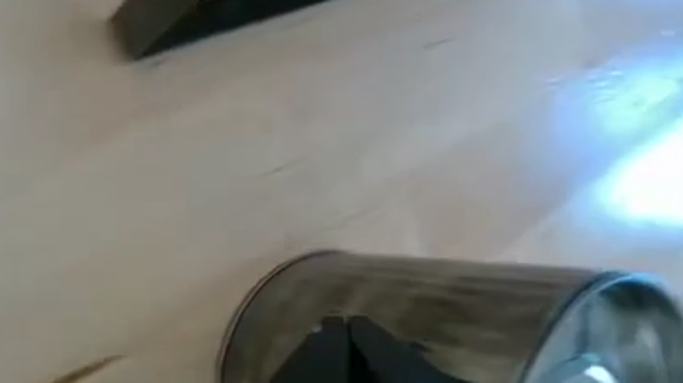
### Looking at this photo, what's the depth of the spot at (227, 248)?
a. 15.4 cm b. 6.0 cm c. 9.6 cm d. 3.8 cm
a. 15.4 cm

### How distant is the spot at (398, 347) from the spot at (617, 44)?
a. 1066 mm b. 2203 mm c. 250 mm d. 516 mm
c. 250 mm

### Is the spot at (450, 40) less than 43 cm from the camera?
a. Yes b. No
a. Yes

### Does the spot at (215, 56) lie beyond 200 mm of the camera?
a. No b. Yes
a. No

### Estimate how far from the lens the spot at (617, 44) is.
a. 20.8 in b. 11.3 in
b. 11.3 in

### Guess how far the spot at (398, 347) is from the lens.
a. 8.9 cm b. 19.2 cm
a. 8.9 cm

